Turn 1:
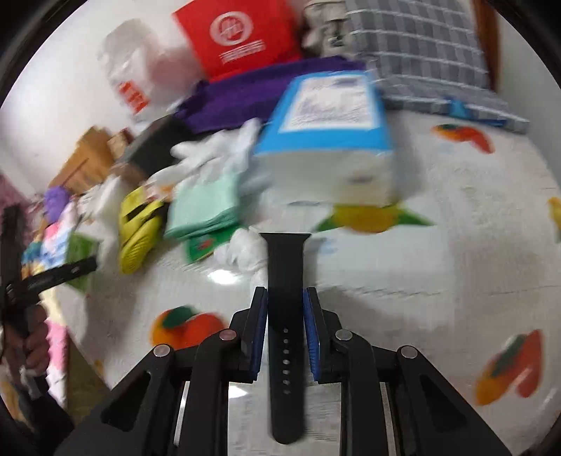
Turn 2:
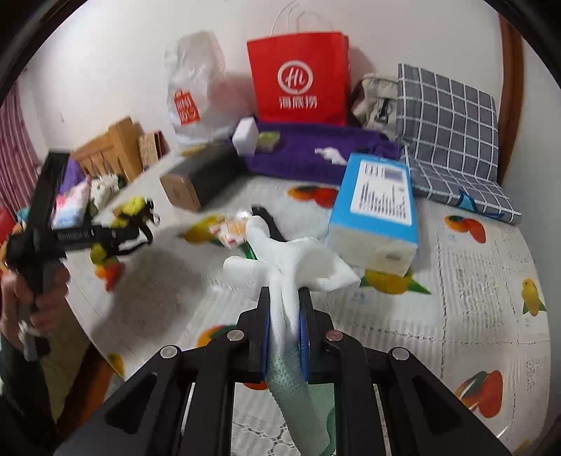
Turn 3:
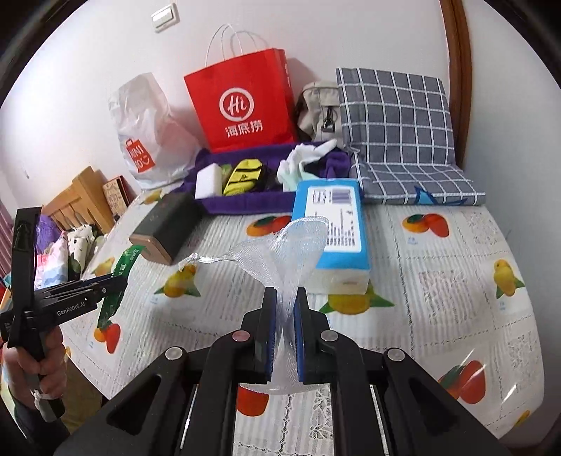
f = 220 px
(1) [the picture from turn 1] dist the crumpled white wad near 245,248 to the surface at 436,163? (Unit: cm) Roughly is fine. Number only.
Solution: 18
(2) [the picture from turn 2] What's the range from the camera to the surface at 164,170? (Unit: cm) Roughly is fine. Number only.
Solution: 46
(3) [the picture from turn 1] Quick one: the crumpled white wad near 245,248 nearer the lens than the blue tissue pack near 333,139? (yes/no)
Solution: no
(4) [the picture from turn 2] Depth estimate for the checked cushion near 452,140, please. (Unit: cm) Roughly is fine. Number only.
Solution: 31
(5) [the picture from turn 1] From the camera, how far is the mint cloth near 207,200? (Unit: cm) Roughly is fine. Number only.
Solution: 18
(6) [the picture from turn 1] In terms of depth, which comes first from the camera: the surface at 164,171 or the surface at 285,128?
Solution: surface at 285,128
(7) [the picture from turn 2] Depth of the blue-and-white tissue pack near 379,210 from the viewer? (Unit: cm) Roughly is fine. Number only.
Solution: 20
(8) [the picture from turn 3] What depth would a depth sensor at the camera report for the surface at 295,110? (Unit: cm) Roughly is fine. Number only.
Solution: 48
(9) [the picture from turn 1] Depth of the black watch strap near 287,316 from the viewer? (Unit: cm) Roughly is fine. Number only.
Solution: 12
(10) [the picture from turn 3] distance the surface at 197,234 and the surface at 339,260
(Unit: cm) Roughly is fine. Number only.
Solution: 26
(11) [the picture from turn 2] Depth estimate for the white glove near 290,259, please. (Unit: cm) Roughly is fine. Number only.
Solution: 11
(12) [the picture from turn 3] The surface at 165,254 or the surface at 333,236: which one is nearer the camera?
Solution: surface at 333,236
